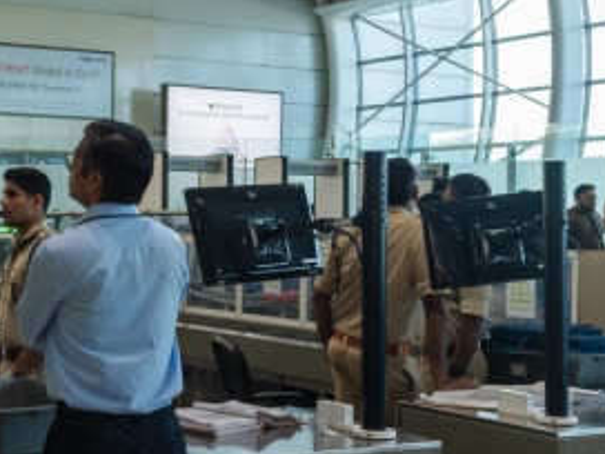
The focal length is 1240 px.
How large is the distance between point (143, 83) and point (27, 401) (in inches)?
531

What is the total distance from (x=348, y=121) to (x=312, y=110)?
54 cm

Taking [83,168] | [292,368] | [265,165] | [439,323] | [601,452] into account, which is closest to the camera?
[83,168]

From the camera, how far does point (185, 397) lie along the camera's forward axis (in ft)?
23.6

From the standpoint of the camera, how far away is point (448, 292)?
487 cm

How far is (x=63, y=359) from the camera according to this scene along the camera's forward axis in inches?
104

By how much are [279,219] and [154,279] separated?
74 cm

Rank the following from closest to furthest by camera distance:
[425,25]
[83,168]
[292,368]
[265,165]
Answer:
[83,168]
[292,368]
[265,165]
[425,25]

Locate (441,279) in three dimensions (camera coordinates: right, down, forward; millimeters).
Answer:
(413, 157, 3845)

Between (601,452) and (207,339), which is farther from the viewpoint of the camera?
(207,339)

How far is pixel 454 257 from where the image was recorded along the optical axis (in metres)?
3.83

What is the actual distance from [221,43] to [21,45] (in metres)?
3.14

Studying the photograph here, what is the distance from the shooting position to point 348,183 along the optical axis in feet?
25.6

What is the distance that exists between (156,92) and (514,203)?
13.1 meters

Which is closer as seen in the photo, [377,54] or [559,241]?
[559,241]

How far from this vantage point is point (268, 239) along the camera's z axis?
3.35m

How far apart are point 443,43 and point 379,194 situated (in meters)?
14.2

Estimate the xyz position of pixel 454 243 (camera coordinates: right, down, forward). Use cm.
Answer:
(45, 5, 383)

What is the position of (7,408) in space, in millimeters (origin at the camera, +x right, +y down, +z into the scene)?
(-727, 450, 3010)

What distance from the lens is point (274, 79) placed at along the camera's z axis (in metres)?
17.9

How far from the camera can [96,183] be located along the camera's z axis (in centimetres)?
274

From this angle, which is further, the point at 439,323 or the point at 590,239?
the point at 590,239

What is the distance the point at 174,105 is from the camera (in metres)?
16.6
